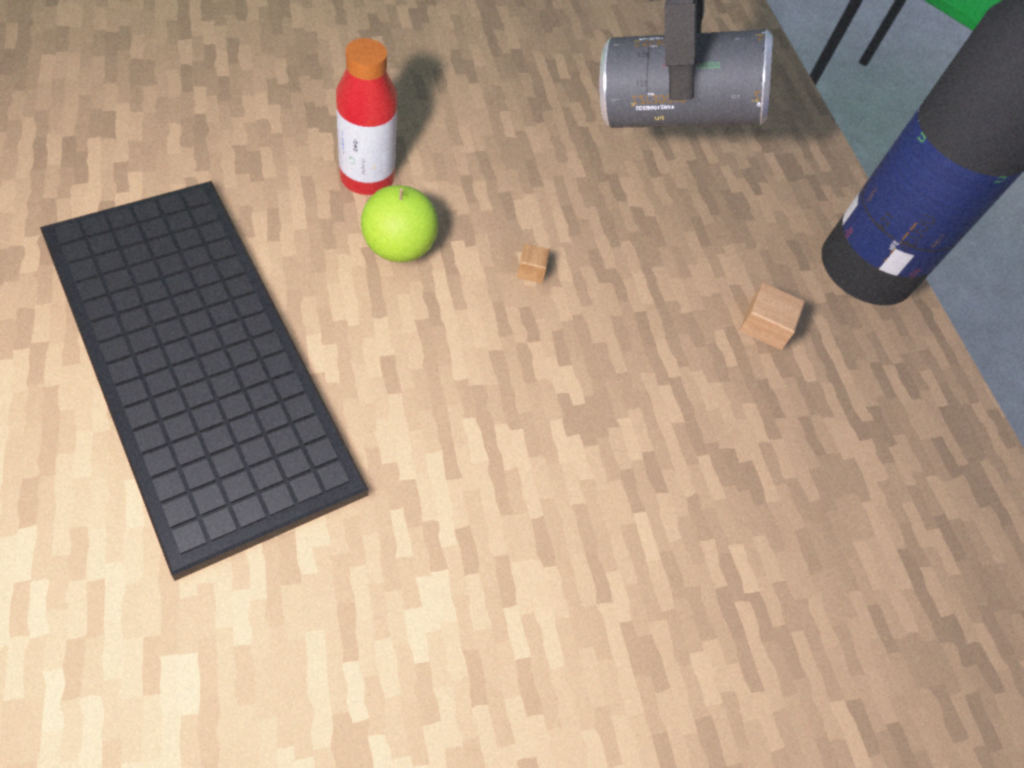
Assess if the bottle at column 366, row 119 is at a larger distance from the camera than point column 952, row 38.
no
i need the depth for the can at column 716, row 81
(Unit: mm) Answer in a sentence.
The camera is 590 mm from the can at column 716, row 81.
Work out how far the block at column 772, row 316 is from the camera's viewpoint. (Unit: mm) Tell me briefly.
Looks like 658 mm.
